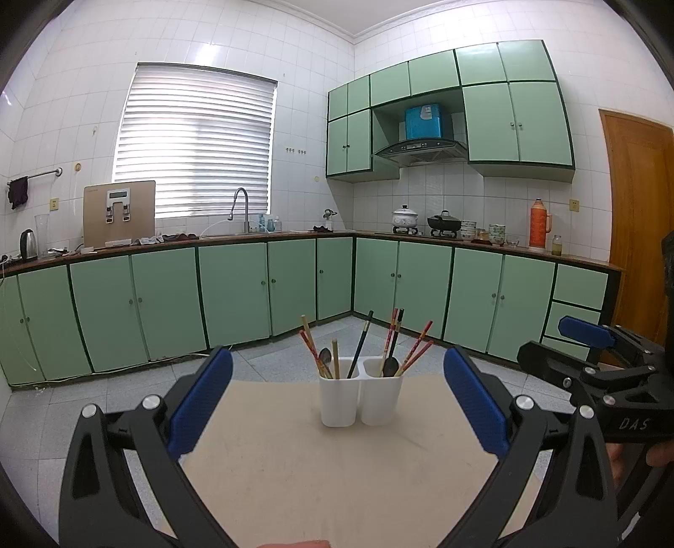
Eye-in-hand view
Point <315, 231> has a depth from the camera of 2.169 m.
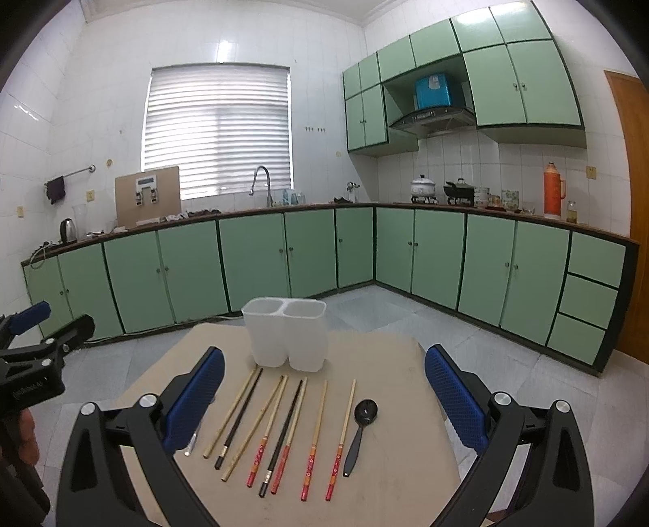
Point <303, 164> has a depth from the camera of 2.345 m.
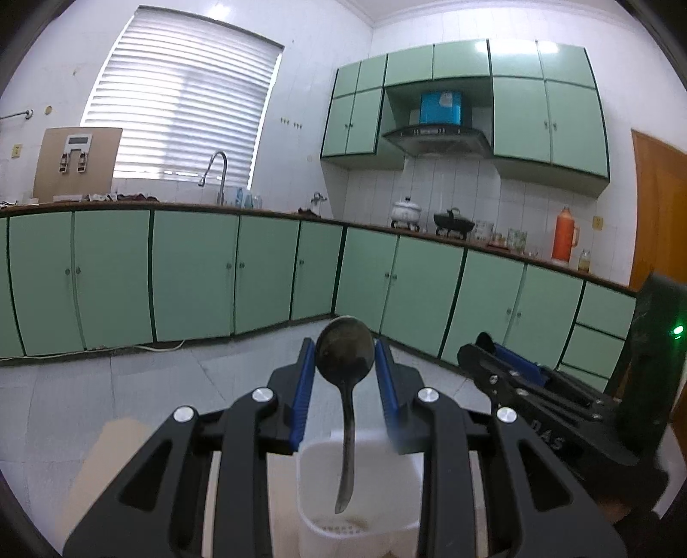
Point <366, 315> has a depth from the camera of 1.931 m.
